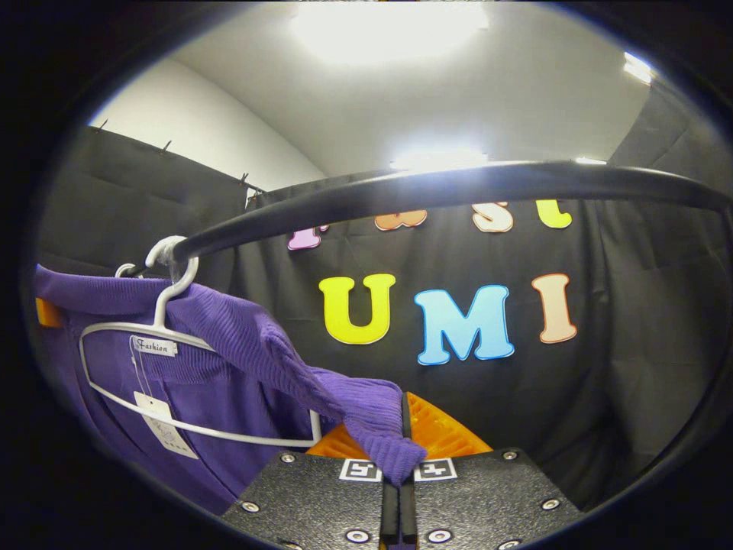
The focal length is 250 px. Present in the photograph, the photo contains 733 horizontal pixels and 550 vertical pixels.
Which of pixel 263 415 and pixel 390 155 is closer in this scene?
pixel 263 415

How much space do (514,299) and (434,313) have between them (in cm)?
35.2

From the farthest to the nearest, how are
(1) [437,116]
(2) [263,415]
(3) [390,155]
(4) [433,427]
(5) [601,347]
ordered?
(3) [390,155]
(1) [437,116]
(5) [601,347]
(2) [263,415]
(4) [433,427]

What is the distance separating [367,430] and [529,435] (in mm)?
1176

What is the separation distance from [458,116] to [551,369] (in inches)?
98.91

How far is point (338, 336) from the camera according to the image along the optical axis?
1.085 meters

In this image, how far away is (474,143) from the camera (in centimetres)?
224.1

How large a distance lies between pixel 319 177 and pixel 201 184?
1.791 m

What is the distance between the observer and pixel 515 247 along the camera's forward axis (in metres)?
0.944

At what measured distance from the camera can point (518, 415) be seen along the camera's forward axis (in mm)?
729

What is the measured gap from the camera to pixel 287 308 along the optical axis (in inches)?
46.41

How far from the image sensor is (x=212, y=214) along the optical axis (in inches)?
47.32

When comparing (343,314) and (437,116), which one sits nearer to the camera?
(343,314)

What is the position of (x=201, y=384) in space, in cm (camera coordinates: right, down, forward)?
(-14.5, 10.2, 15.4)

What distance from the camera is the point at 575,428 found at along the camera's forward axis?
591 millimetres

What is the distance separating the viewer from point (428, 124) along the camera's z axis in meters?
2.042

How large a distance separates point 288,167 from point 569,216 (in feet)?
7.755

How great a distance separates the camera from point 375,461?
2.66 inches

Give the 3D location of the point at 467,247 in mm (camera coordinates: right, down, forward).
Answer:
(453, -146, 1027)

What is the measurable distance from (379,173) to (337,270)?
659 millimetres

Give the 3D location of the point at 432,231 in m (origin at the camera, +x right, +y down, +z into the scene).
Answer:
(0.305, -0.231, 1.097)

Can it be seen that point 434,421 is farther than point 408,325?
No

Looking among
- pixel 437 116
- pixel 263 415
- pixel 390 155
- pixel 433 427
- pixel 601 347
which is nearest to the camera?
pixel 433 427
